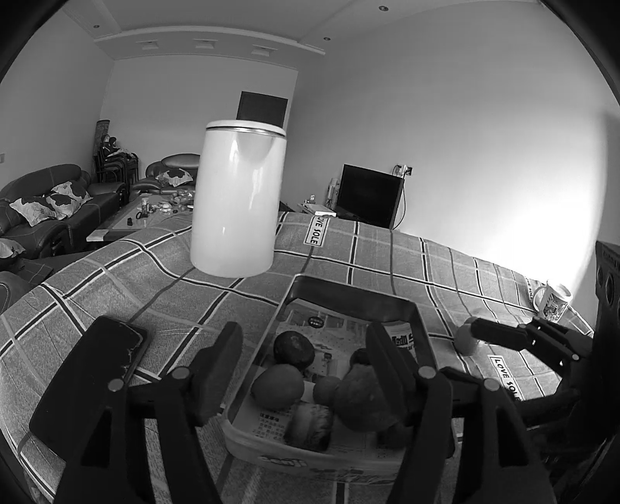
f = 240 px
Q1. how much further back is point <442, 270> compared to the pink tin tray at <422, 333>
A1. 0.22m

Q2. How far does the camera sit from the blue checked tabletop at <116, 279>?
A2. 0.22m

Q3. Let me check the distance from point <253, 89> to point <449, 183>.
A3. 3.83m

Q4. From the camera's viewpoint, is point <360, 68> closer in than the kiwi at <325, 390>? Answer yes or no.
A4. No

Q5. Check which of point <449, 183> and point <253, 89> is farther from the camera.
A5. Point <253, 89>

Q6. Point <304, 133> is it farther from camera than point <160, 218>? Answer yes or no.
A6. Yes

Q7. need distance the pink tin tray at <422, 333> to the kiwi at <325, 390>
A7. 0.12m

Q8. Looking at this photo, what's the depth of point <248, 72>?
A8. 3.13m

